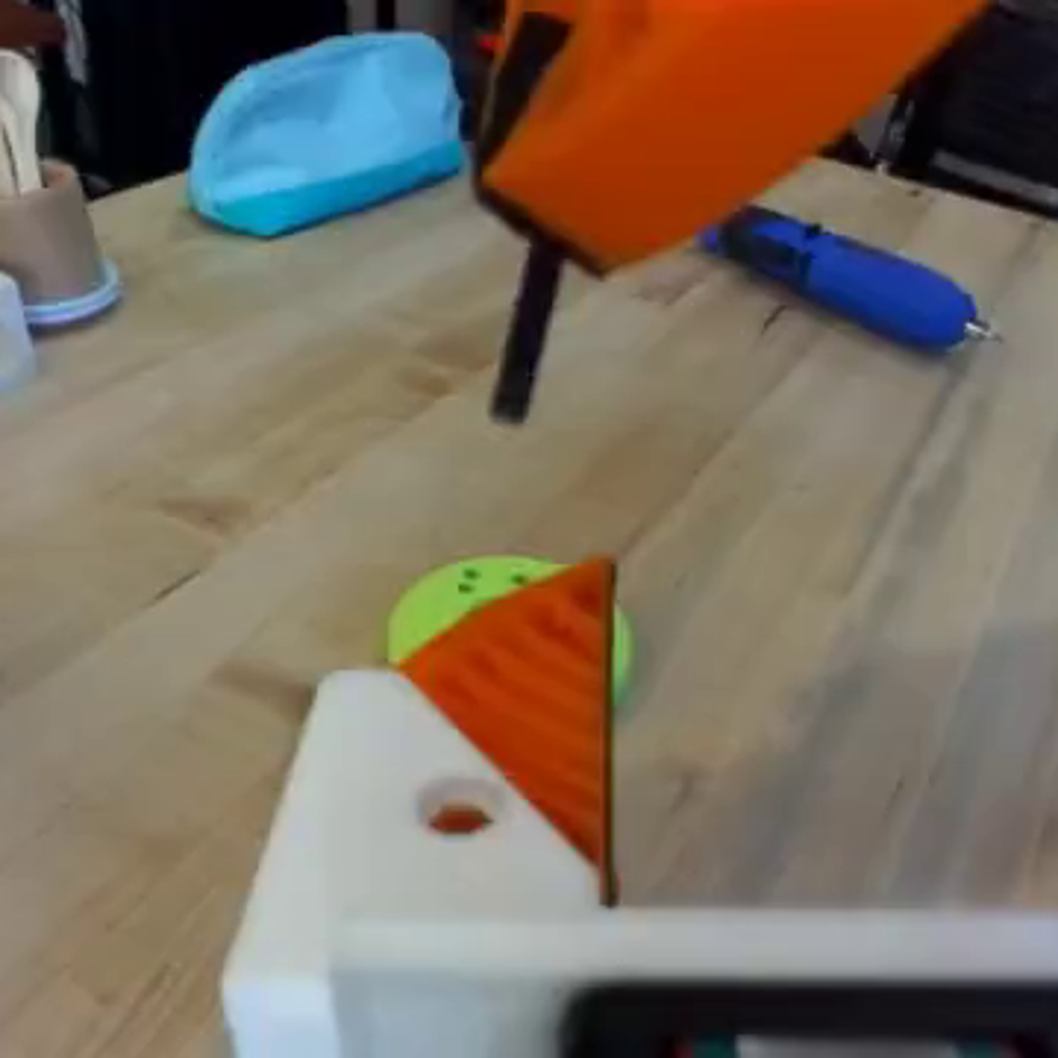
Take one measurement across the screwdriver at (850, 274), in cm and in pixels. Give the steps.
Real span ≈ 4.4 cm
Opposite edges: (834, 314), (862, 245)
Apparent span = √((862 − 834)² + (314 − 245)²) = 74 px
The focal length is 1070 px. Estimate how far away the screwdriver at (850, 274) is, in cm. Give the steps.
Depth = focal length × real span / apparent span = 1070 × 4.4 / 74 = 63.6 cm
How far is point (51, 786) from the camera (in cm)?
33.6
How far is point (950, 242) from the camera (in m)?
0.807
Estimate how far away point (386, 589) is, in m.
0.427
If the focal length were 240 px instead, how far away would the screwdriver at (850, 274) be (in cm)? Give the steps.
Depth = focal length × real span / apparent span = 240 × 4.4 / 74 = 14.3 cm
